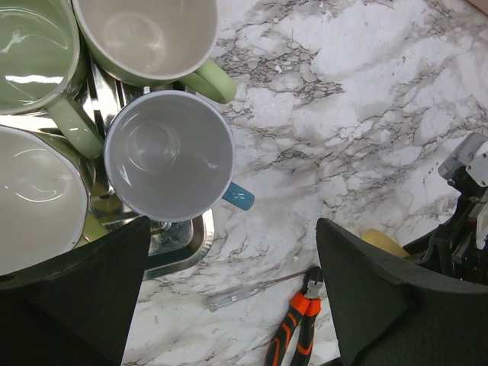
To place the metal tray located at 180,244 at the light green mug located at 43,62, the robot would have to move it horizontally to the left in the image.
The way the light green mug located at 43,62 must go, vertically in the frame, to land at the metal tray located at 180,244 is down.
